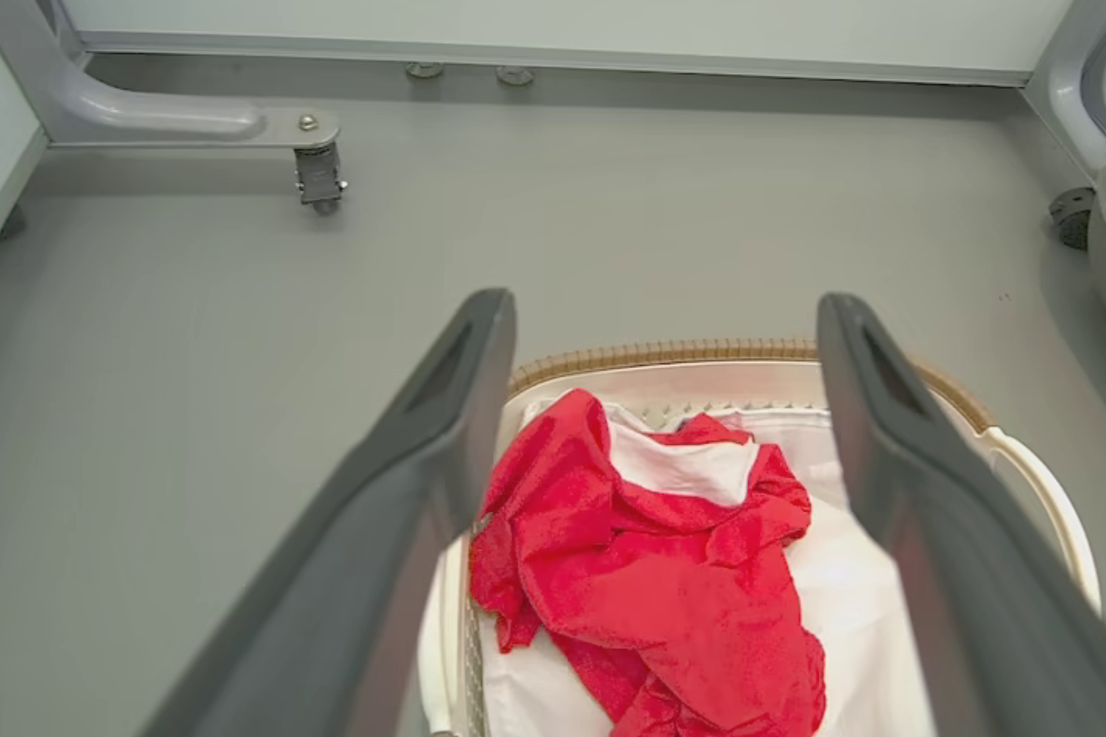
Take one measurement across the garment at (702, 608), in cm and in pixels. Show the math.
Real span ≈ 20.5 cm
Edge pixels: (518, 437), (821, 718)
Span in pixels = √((821 - 518)² + (718 - 437)²) = 413 px
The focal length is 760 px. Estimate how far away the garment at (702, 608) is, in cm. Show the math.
Depth = focal length · real span / span in pixels = 760 · 20.5 / 413 = 37.7 cm
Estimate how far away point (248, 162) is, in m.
0.669
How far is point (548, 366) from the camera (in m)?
0.398
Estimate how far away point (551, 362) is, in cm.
39.9
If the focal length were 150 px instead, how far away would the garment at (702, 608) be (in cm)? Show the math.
Depth = focal length · real span / span in pixels = 150 · 20.5 / 413 = 7.4 cm
